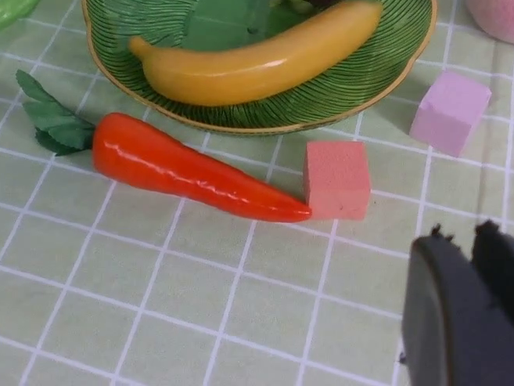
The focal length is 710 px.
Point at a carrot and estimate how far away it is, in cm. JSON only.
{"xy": [141, 157], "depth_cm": 44.6}
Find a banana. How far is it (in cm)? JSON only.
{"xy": [228, 77], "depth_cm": 46.7}
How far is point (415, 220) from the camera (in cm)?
44.1
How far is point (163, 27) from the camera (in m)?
0.553
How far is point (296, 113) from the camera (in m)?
0.490
